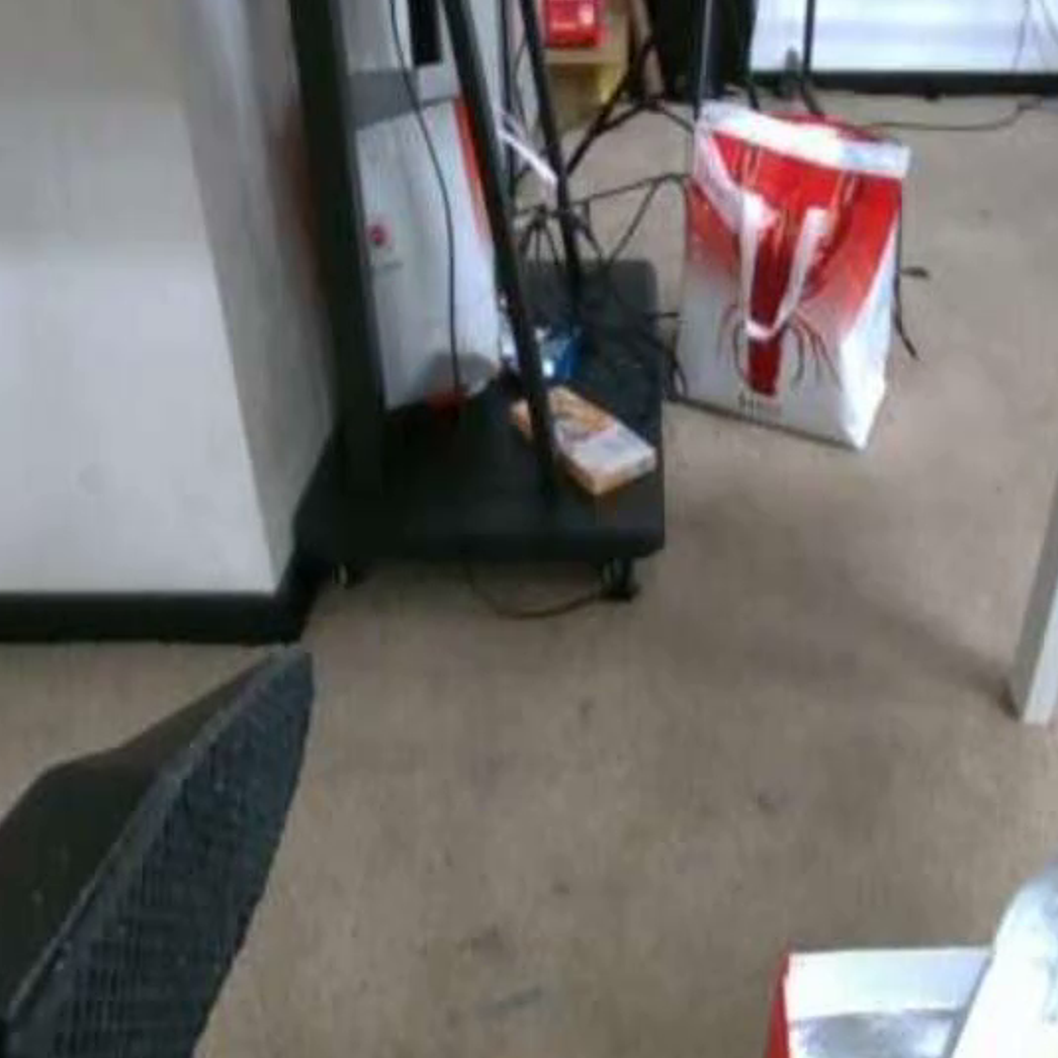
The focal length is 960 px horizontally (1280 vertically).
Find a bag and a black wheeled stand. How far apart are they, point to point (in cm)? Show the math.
Bag: pixel (792, 234), depth: about 125.8 cm
Black wheeled stand: pixel (422, 481), depth: about 113.0 cm
Difference across the image: about 52.8 cm
Depth difference = 125.8 - 113.0 = 12.8 cm
Straight-line distance = sqrt(difference across the image^2 + depth difference^2) = sqrt(52.8^2 + 12.8^2) = 54.3 cm
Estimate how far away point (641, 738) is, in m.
0.959
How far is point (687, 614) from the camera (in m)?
1.100
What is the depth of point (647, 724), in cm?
97.3
